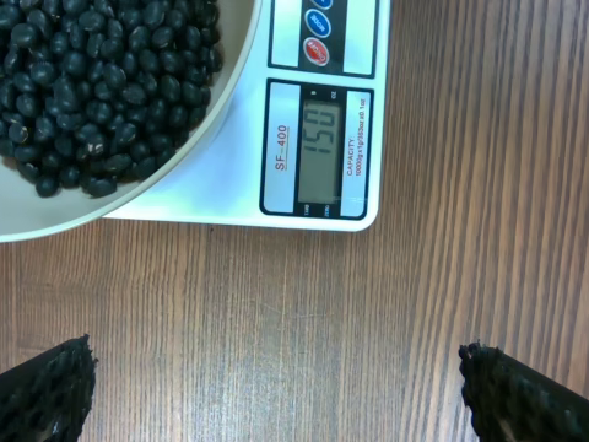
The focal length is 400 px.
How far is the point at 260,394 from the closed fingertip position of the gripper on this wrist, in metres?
0.142

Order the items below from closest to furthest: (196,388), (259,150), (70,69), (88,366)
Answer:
(88,366)
(70,69)
(259,150)
(196,388)

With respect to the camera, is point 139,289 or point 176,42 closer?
point 176,42

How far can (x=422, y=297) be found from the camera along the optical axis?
22.5 cm

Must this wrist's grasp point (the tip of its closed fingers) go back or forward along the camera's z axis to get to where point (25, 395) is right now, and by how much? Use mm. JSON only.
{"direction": "back", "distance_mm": 24}

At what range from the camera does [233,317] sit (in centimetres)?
21.9

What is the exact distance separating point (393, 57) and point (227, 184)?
116mm

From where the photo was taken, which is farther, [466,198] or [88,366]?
[466,198]

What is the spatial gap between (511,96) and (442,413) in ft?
0.602

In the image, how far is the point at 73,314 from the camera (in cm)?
21.5

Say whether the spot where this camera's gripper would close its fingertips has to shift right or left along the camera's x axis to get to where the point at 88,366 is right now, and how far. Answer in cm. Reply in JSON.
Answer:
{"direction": "left", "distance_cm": 4.7}

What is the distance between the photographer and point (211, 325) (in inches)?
8.62

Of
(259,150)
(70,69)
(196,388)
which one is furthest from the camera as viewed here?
(196,388)

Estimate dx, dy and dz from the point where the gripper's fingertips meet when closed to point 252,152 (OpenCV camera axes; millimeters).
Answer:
(-18, -68, 101)

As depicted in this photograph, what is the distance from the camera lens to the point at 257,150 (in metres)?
0.197

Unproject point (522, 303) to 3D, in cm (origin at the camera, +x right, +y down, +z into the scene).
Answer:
(13.0, 4.7, 22.8)

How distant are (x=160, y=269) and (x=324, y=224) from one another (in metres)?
0.093

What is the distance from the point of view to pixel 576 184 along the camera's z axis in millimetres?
227

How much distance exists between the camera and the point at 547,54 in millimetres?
224

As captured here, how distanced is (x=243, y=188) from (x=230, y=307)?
0.224ft

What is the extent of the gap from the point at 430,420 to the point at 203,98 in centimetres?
21.1

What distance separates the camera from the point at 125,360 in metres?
0.217

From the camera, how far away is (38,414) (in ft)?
0.248

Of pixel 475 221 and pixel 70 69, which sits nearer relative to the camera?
pixel 70 69

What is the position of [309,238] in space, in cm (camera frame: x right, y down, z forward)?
(0.8, 1.0, 22.0)

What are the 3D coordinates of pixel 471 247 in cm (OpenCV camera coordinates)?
(10.0, 1.5, 22.5)

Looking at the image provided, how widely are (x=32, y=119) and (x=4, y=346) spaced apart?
0.438 feet
